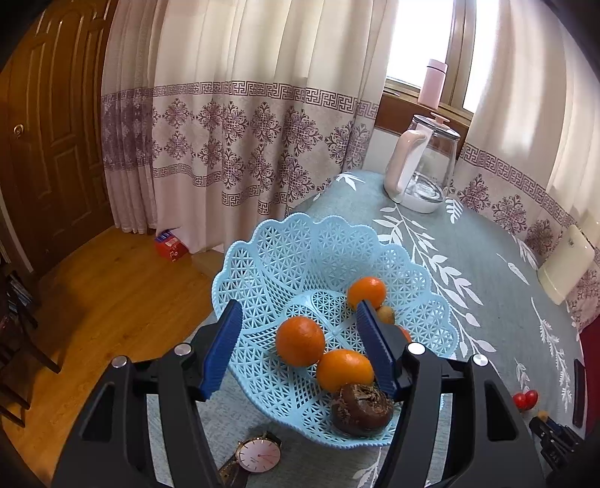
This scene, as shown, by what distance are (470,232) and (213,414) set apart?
1.808ft

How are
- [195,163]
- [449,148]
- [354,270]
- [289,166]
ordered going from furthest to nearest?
1. [195,163]
2. [289,166]
3. [449,148]
4. [354,270]

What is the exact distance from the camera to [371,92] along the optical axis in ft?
1.696

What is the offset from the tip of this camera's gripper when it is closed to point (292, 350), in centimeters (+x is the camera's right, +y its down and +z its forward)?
(-0.3, 3.8, 2.0)

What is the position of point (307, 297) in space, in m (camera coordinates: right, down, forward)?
(0.010, 0.051, 0.227)

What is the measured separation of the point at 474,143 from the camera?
0.426 m

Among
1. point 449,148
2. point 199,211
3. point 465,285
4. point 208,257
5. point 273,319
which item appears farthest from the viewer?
point 208,257

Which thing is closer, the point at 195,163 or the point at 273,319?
the point at 273,319

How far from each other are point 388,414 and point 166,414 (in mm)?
124

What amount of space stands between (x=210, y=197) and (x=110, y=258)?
801 millimetres

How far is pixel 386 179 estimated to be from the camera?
406 mm

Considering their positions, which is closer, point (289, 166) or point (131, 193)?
point (289, 166)

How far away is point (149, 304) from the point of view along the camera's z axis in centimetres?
91.5

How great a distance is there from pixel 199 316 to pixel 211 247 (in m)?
0.370

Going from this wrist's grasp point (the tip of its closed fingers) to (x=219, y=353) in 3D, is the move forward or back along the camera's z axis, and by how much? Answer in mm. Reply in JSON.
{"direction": "back", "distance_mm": 49}

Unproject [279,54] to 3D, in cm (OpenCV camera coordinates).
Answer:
(-5.0, -54.1, 48.6)

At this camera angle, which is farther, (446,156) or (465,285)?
(446,156)

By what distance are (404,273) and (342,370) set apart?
13.7 centimetres

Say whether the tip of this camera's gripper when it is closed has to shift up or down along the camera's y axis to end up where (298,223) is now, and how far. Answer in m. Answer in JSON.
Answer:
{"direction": "up", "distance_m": 0.057}

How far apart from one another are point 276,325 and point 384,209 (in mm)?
309

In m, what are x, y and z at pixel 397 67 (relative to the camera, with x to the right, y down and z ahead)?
(0.351, -0.627, 0.572)

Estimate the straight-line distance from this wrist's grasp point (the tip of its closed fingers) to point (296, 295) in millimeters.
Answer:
95

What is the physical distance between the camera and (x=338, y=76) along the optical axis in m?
0.496

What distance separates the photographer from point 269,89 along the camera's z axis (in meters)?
0.586

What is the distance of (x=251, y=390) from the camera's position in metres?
0.110

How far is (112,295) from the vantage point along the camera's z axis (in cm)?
88.9

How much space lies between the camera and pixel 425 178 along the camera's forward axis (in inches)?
17.55
